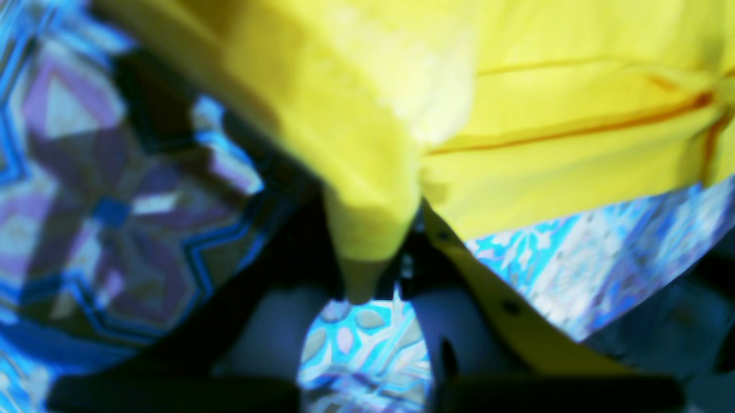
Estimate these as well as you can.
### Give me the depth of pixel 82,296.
0.098 meters

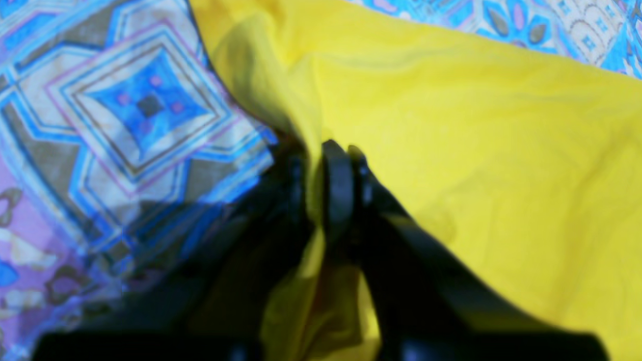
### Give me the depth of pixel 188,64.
0.115 meters

